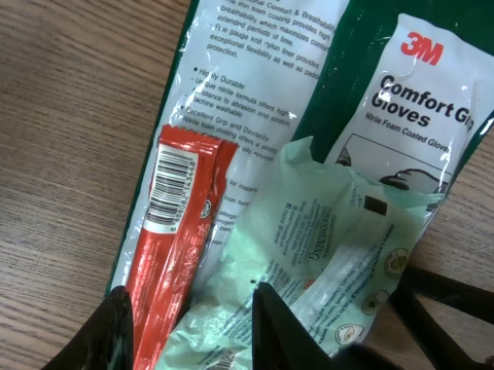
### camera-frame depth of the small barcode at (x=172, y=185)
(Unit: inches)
5.0 inches

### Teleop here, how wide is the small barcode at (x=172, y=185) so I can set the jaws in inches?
0.6 inches

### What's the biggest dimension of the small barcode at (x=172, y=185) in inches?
1.3 inches

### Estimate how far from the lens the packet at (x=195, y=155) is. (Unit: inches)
5.0 inches

